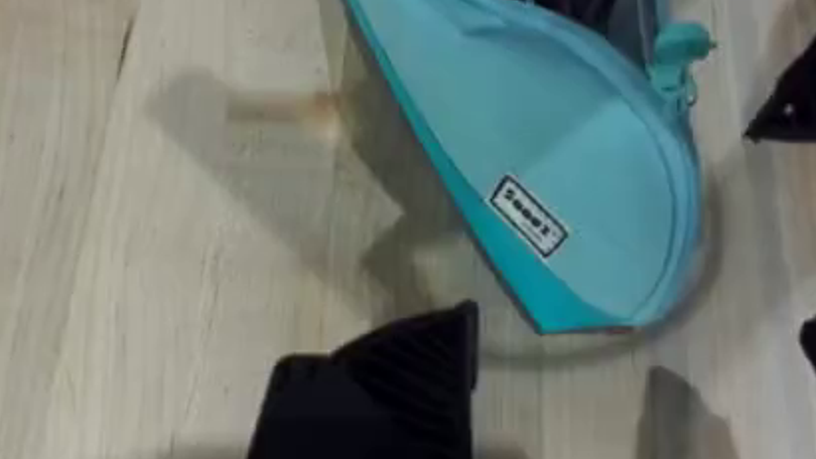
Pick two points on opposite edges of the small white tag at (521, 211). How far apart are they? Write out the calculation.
True size ≈ 3.3 cm
Opposite edges: (496, 186), (558, 248)
Size in the image = √((558 - 496)² + (248 - 186)²) = 88 px
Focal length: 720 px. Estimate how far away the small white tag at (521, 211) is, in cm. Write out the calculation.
Distance from the camera = focal length · true size / size in the image = 720 · 3.3 / 88 = 27.0 cm
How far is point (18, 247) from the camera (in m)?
0.273
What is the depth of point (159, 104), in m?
0.302
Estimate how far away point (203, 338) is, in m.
0.276
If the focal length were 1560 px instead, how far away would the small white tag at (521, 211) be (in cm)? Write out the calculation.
Distance from the camera = focal length · true size / size in the image = 1560 · 3.3 / 88 = 58.5 cm
